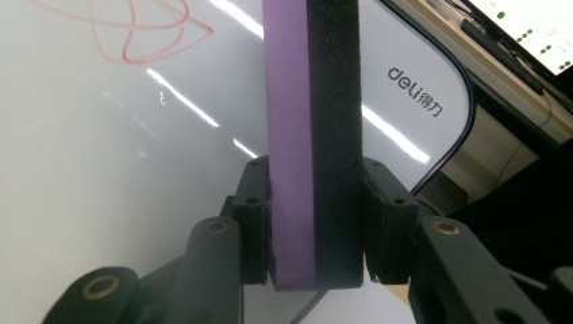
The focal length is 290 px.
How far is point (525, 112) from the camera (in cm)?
107.3
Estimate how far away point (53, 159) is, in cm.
14.3
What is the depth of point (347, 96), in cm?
8.2
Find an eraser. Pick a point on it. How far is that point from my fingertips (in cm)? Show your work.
Where the fingertips would meet: pixel (309, 178), depth ≈ 11.2 cm
Eraser: pixel (311, 135), depth ≈ 8.2 cm
Ahead = object depth - fingertip depth = 8.2 - 11.2 = -3.0 cm
Right of the fingertips ≈ -0.2 cm
Down from the fingertips ≈ -1.4 cm
Total distance = √(ahead² + right² + down²) = √((-3.0)² + (-0.2)² + (-1.4)²) = 3.3 cm
